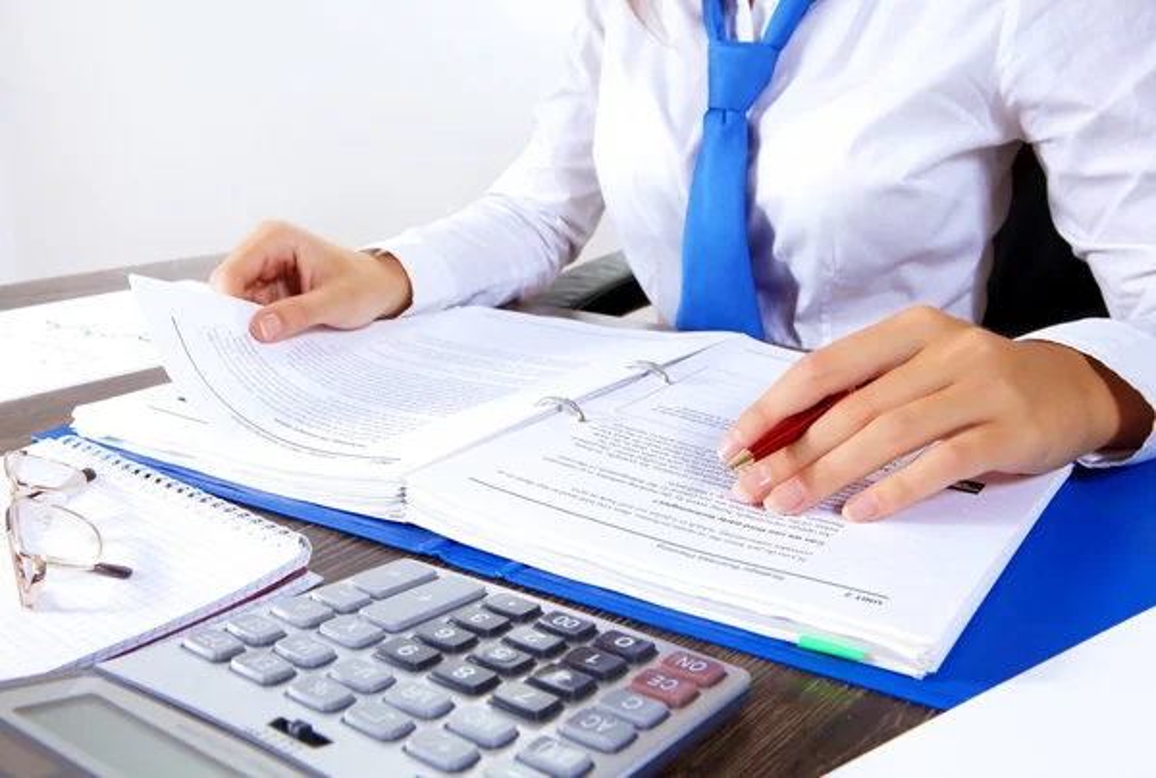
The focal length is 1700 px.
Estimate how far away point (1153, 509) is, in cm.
60.9
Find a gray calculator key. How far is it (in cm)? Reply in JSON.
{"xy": [422, 603], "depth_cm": 51.6}
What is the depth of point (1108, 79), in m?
0.774
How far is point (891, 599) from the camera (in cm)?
52.0
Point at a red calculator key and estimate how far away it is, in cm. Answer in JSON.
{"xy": [665, 688], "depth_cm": 47.5}
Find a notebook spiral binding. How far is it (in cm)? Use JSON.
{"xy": [180, 492], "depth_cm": 60.0}
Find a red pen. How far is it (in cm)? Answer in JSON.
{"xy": [785, 432], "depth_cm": 61.2}
